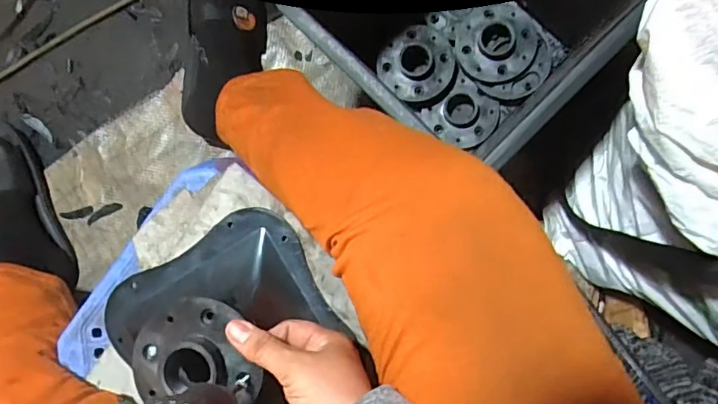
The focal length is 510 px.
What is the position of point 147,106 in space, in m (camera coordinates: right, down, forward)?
(-0.297, -0.134, 0.723)

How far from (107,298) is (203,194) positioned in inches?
4.95

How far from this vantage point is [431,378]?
31.7 centimetres

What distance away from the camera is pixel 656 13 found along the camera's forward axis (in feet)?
1.194

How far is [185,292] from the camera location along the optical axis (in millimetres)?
432

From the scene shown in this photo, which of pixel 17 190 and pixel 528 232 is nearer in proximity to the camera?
pixel 528 232

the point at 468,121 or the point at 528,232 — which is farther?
the point at 468,121

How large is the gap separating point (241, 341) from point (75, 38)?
0.604 meters

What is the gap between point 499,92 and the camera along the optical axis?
2.139 ft

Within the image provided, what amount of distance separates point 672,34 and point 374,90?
227mm

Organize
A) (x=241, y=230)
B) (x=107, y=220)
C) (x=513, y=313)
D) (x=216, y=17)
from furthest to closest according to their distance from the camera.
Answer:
(x=107, y=220) > (x=216, y=17) > (x=241, y=230) > (x=513, y=313)

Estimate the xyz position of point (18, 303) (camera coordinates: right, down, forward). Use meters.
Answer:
(-0.352, 0.105, 0.530)

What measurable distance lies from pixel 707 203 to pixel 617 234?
14.6cm

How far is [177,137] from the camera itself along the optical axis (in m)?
0.715

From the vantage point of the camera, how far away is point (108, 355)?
0.449 m

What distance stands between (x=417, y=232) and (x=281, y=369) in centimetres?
12.5

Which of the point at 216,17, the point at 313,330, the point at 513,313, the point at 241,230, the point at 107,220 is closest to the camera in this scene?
the point at 513,313

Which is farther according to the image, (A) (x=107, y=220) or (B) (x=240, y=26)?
(A) (x=107, y=220)

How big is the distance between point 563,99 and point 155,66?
21.64 inches

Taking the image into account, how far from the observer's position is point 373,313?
1.153 feet

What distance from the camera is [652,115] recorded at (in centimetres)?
39.3

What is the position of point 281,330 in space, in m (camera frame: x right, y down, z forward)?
(-0.057, 0.095, 0.380)

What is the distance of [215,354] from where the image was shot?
14.33 inches
